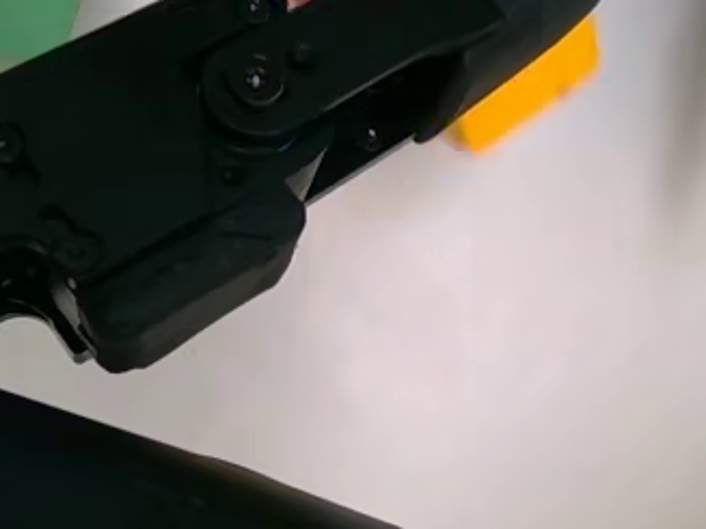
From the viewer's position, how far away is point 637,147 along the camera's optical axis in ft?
1.393

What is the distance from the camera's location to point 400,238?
376 millimetres

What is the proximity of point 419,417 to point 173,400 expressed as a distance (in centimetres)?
15.1

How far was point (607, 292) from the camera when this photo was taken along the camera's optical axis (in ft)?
1.571

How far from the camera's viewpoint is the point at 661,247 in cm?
48.3

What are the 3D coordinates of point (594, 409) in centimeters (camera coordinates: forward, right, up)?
(54.4, 15.6, -9.4)

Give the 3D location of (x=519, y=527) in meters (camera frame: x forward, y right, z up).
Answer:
(0.583, 0.116, -0.185)

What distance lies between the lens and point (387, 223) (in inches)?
14.48

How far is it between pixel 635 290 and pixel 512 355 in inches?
3.44

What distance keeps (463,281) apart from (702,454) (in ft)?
1.214

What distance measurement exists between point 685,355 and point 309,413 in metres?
0.290

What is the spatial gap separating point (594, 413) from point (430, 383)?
159 millimetres

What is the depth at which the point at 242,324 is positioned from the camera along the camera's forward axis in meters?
0.355

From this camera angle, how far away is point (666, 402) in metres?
0.587

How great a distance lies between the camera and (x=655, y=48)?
39.1 centimetres

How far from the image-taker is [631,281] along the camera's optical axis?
1.594 ft

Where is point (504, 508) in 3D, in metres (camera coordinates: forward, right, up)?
(0.557, 0.101, -0.163)
